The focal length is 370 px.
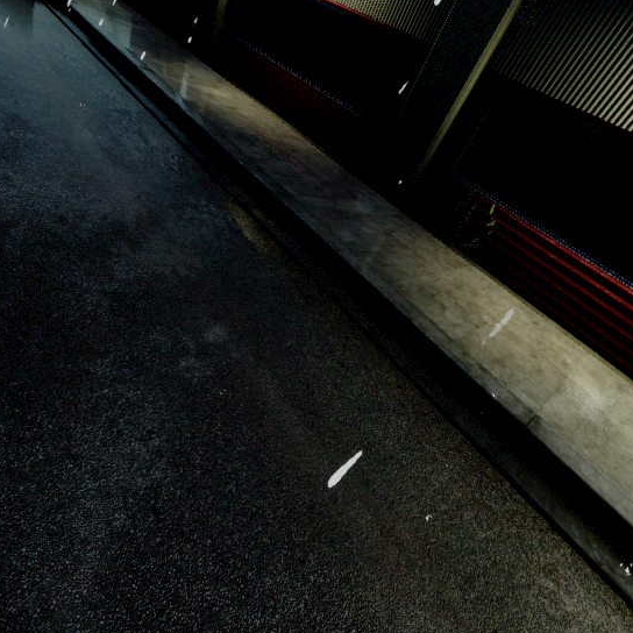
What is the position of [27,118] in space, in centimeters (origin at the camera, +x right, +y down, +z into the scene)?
(-369, -253, 459)

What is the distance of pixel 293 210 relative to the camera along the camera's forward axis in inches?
197

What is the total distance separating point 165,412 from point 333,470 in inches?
47.5

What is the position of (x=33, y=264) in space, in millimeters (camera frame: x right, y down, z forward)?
(-2256, -412, 2878)

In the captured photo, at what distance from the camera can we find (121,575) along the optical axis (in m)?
1.72

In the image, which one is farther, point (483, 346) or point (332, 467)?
point (483, 346)

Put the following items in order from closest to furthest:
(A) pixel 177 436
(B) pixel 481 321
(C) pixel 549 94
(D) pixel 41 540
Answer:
(D) pixel 41 540, (A) pixel 177 436, (B) pixel 481 321, (C) pixel 549 94

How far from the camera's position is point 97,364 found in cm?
247

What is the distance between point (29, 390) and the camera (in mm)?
2163

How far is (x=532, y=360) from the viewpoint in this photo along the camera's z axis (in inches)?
178

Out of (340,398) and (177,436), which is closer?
(177,436)

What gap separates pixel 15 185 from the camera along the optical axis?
3.51m

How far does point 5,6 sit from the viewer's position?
790 centimetres

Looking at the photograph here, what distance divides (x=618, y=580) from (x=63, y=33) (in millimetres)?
12627

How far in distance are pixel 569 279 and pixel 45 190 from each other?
705 centimetres

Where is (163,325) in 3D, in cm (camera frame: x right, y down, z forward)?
(-124, 7, 296)

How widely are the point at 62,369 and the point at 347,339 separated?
2448 mm

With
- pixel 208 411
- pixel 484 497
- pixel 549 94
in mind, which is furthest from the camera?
pixel 549 94

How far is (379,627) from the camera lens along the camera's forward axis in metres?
2.02

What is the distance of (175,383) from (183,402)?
0.16 m

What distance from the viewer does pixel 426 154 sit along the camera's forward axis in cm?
689

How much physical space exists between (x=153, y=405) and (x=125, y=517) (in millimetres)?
692

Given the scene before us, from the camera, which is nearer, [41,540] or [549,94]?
[41,540]
